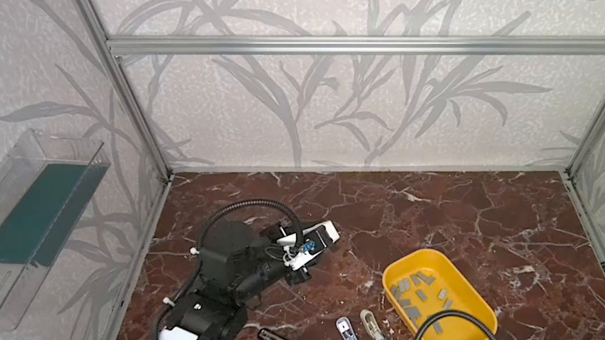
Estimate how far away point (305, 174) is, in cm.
124.4
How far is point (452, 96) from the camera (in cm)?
110.3
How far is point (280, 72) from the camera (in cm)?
103.8
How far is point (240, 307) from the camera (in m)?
0.574
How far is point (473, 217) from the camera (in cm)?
113.5
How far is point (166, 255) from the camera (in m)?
1.062
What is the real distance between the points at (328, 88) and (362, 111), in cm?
11.0
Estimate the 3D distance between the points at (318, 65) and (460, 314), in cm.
68.8
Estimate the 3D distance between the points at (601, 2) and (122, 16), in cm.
102.6
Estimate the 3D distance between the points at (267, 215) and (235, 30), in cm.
45.4
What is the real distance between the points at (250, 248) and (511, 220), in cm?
79.5
